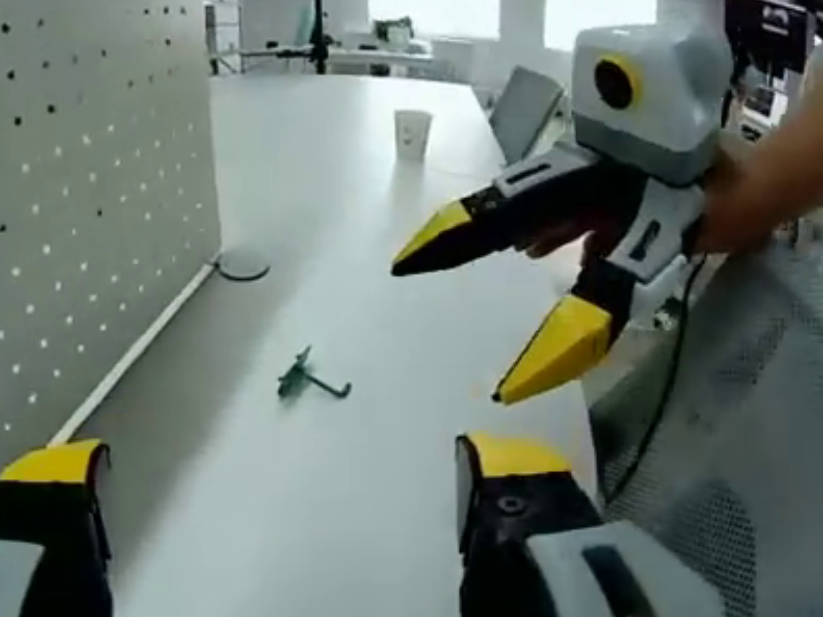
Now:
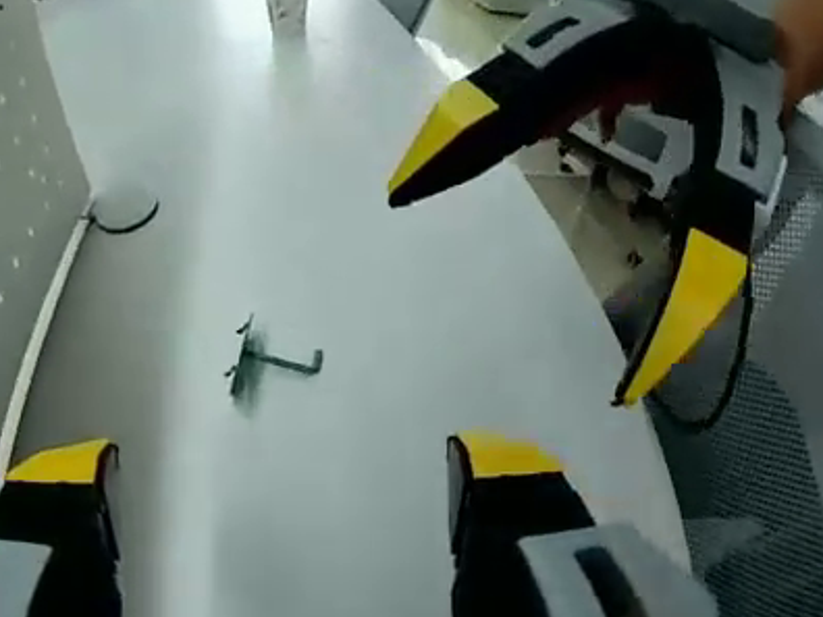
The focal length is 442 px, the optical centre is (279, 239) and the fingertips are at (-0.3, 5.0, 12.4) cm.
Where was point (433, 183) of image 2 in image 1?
[423, 265]
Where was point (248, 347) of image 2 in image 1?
[300, 367]
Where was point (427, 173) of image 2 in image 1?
[418, 256]
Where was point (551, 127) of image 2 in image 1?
[524, 242]
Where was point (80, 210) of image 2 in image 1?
[209, 257]
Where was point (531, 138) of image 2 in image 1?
[500, 245]
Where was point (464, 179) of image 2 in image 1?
[448, 267]
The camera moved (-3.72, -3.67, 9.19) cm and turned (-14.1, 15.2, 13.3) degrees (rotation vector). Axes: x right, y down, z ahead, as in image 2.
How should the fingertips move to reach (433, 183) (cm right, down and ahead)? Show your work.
Match in image 1: (423, 265)
Lens distortion: small
With the camera's turn undone = (423, 265) rotated by (14.1, -15.2, -13.3) degrees = (293, 137)
Shift in x = 293 - 433 = -140 px
Pixels from centre = 293 - 279 = 14 px
Depth = (focal length * move right - pixels from centre * move ahead) / shift = (442 * (-3.72) - 14 * 9.19) / (-140) = (-1644.24 - 128.66) / (-140) = -1772.9 / (-140) = 12.7 cm
Right of the camera ~ 4.6 cm
Down from the camera ~ -1.7 cm
Offset = (right, down, depth) - fingertips = (4.6, -1.7, 12.7) - (-0.3, 5.0, 12.4) = (4.9, -6.7, 0.3) cm
Between the fingers? no
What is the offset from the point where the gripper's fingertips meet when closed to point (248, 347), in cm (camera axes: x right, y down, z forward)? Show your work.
Match in image 1: (300, 367)
Lens distortion: small
With the camera's turn undone = (300, 367) rotated by (14.1, -15.2, -13.3) degrees = (199, 262)
Shift in y = 262 - 347 = -85 px
Pixels from centre = 262 - 239 = 23 px
Depth = (focal length * move down - pixels from centre * move ahead) / shift = (442 * (-3.67) - 23 * 9.19) / (-85) = (-1622.14 - 211.37) / (-85) = -1833.51 / (-85) = 21.6 cm
Right of the camera = (x - centre x) * depth / focal length = (248 - 279) * 21.6 / 442 = -1.5 cm
Down from the camera = (y - centre y) * depth / focal length = (347 - 239) * 21.6 / 442 = 5.3 cm
Offset = (right, down, depth) - fingertips = (-1.5, 5.3, 21.6) - (-0.3, 5.0, 12.4) = (-1.2, 0.3, 9.2) cm
Between the fingers? no
